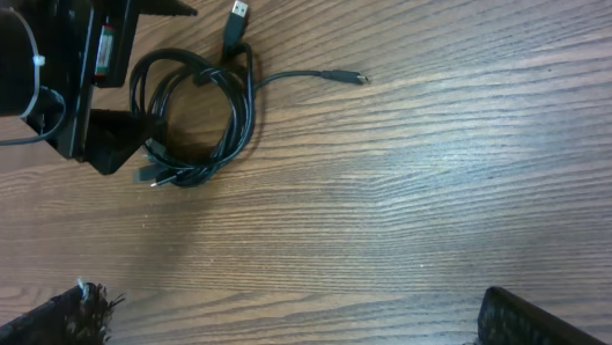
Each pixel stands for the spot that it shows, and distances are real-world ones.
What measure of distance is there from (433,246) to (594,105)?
137mm

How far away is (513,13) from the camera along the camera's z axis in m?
0.260

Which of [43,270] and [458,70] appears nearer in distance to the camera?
[458,70]

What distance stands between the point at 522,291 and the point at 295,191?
0.183 metres

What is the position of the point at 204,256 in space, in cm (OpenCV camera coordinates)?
(-10.1, 8.3, 37.0)

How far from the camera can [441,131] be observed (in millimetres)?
278

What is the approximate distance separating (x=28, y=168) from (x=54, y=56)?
400 mm

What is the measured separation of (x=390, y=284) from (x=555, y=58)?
0.195 metres

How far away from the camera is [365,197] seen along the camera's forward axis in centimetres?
30.2

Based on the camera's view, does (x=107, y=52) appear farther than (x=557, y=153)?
No

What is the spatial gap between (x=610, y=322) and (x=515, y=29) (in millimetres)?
197

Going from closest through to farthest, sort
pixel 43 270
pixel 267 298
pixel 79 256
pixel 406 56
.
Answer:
1. pixel 406 56
2. pixel 267 298
3. pixel 79 256
4. pixel 43 270

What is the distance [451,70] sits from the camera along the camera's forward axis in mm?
276

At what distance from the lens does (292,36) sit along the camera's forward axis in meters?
0.334

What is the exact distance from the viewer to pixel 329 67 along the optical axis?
0.318m

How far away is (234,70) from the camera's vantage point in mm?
356

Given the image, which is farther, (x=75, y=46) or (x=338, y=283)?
(x=338, y=283)

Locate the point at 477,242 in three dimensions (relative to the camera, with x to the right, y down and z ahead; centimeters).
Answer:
(12.1, 4.9, 26.6)

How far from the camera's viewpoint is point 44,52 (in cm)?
19.3

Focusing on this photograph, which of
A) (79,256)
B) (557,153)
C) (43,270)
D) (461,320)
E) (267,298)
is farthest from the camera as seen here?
(43,270)

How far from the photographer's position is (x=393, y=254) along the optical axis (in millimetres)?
291

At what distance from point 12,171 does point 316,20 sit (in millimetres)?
491

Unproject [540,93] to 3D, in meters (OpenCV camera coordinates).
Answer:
(0.157, -0.053, 0.251)
